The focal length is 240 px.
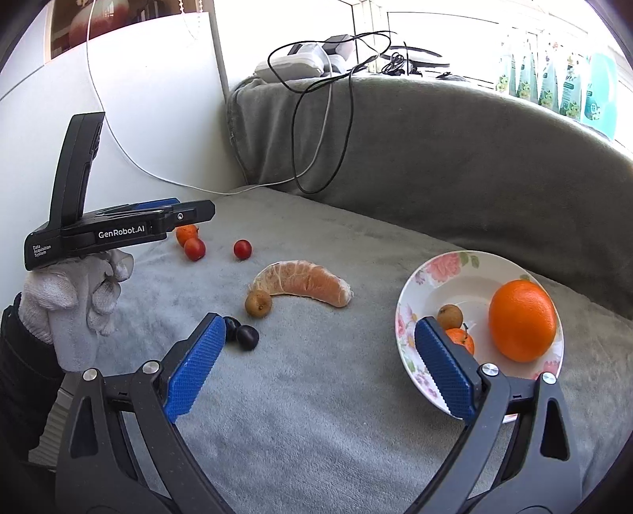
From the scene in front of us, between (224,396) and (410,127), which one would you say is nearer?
(224,396)

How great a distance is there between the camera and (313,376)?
187 millimetres

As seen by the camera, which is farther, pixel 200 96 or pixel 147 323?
pixel 200 96

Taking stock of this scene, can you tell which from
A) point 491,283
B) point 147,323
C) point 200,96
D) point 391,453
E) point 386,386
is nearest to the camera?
point 391,453

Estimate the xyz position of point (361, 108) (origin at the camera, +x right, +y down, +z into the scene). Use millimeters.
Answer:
(55, -177, 268)

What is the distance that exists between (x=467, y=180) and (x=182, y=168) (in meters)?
0.445

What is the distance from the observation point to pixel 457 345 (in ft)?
0.264

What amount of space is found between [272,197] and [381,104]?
0.242 meters

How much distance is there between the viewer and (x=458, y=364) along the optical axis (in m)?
0.070

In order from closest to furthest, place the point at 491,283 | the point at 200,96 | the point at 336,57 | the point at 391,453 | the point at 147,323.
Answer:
the point at 391,453 → the point at 491,283 → the point at 147,323 → the point at 336,57 → the point at 200,96

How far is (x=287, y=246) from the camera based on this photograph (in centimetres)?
31.7

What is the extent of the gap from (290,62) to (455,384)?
42.6 cm

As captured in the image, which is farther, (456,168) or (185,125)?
(185,125)

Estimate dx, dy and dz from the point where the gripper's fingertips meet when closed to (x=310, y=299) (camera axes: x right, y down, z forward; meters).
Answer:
(-0.008, 0.015, 0.121)

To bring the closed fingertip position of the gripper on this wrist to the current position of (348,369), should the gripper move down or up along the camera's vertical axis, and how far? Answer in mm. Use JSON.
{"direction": "down", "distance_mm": 65}

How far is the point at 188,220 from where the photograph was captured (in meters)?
0.176

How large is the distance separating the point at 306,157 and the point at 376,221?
15.3 centimetres

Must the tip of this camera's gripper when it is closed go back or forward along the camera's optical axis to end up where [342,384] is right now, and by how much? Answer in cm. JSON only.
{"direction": "forward", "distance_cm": 4.9}

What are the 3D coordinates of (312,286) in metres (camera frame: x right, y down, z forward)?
(-0.005, 0.038, 0.250)

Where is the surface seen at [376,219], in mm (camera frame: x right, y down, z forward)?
(84, -43, 337)

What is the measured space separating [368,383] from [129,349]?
0.265 metres

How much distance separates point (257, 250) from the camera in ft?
1.047

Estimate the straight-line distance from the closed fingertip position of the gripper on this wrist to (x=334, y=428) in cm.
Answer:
10.4

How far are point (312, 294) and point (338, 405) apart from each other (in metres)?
0.117

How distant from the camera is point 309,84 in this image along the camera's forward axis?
0.284m

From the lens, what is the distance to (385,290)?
9.68 inches

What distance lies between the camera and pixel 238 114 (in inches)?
14.89
